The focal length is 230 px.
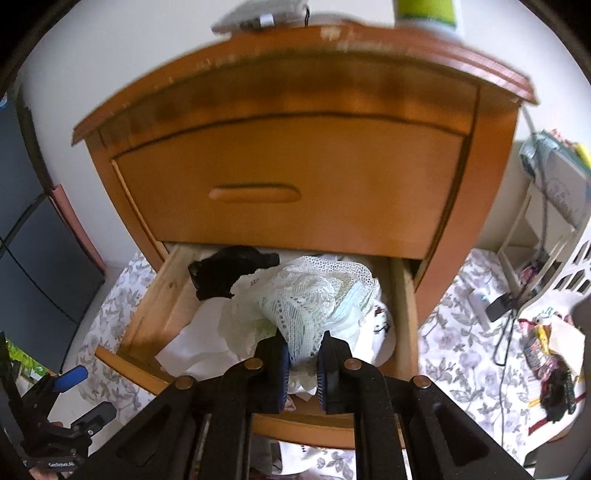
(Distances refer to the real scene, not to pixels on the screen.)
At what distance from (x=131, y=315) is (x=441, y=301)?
33.40 inches

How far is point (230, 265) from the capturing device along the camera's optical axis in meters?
0.33

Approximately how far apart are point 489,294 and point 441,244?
48.3 cm

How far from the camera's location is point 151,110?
0.14 metres

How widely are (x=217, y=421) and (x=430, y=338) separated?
50.6 cm

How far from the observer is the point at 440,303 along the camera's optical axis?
0.47 m

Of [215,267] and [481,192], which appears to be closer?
[481,192]

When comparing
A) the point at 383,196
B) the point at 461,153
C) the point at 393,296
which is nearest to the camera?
the point at 461,153

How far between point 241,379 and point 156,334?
305 millimetres

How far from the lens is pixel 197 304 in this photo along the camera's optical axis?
33.4 centimetres

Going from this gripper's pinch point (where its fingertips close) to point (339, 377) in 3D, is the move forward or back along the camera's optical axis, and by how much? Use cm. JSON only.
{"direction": "back", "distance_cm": 5.9}

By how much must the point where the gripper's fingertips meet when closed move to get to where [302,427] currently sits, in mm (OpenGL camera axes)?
(1, -91, -8)

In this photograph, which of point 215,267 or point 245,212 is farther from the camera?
point 215,267

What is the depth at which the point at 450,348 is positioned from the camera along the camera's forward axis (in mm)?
396

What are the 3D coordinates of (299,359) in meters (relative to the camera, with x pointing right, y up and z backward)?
(-0.001, -0.043, -0.091)

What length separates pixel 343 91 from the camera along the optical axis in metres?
0.13

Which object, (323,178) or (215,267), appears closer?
(323,178)

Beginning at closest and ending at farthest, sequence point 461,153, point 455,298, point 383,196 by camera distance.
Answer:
point 461,153, point 383,196, point 455,298

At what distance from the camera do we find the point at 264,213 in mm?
231

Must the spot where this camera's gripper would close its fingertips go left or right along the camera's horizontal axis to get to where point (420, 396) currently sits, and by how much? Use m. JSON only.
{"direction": "right", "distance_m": 0.036}

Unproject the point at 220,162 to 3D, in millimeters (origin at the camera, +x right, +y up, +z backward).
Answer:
(-76, 92, -192)

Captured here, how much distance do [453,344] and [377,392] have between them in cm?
49.6

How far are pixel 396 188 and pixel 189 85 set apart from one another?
0.666 ft

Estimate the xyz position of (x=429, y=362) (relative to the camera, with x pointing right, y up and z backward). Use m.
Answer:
(0.272, -0.219, -0.385)

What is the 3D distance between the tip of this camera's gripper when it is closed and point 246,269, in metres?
0.22

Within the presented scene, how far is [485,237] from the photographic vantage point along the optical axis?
567 millimetres

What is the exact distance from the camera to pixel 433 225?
19.7 centimetres
